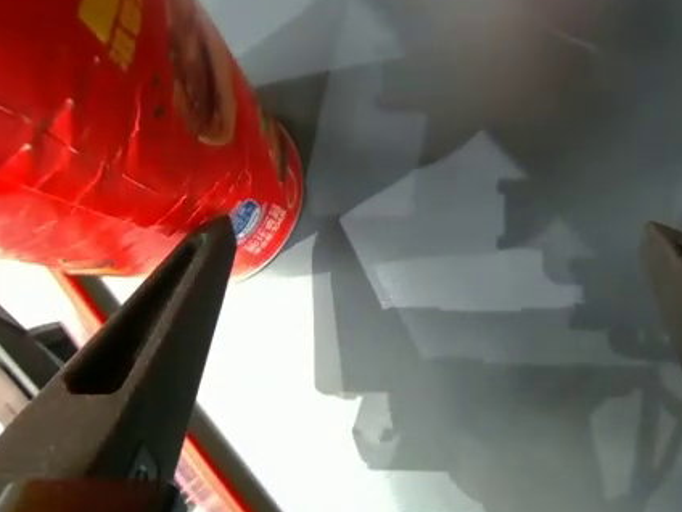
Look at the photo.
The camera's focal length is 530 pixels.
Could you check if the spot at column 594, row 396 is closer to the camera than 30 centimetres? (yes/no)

yes

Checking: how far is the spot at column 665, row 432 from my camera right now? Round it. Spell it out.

seventeen centimetres

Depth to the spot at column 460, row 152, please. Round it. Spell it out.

nineteen centimetres

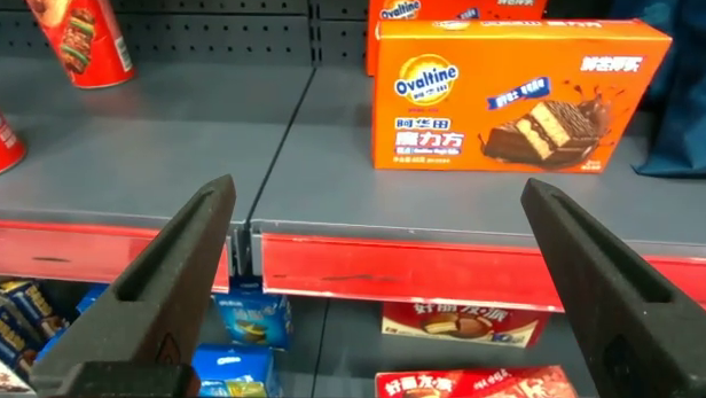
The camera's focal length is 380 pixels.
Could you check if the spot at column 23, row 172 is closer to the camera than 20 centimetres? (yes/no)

no

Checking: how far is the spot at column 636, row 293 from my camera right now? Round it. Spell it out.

eight centimetres

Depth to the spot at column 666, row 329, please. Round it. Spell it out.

seven centimetres

